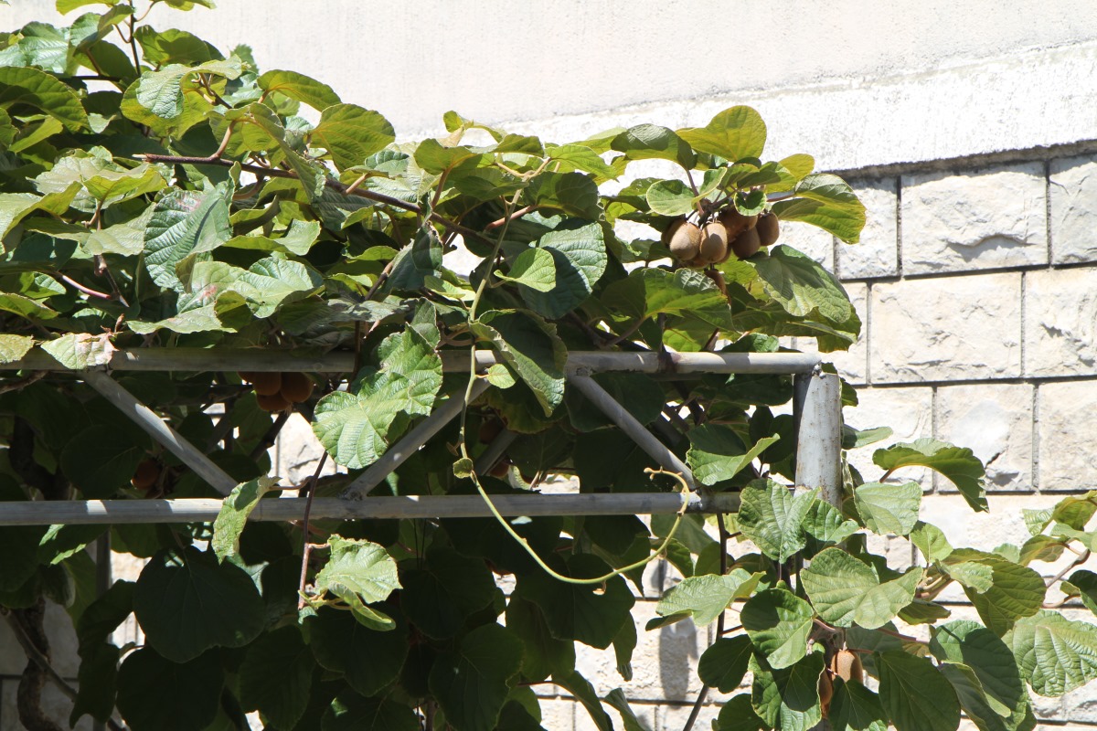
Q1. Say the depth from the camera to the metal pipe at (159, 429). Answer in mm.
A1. 2237

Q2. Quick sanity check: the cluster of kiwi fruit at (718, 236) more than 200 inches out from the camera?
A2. no

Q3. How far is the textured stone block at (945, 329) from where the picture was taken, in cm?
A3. 398.4

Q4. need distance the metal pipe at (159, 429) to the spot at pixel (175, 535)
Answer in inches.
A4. 12.9

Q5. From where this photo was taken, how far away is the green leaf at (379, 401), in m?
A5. 2.103

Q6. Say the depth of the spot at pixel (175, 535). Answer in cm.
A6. 251.7

